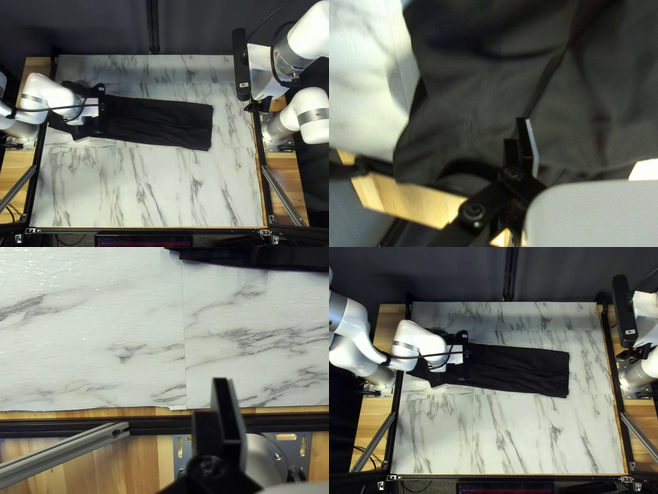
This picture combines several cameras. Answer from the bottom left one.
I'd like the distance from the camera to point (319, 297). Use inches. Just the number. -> 19.2
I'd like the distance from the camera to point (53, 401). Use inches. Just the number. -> 21.4
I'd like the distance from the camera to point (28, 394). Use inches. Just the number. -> 21.4
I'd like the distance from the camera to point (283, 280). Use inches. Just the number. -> 19.0
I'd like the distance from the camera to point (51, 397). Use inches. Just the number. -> 21.3
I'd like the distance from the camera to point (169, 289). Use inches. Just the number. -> 19.4
